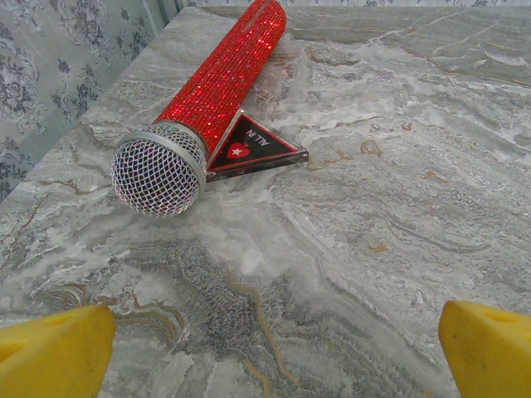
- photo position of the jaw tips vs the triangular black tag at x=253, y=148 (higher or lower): Lower
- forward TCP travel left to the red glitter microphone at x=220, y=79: 0.164 m
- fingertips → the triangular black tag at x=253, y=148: 0.139 m
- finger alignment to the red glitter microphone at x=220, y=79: Left: 0.034 m and up: 0.048 m
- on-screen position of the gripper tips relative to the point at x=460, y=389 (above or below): Above
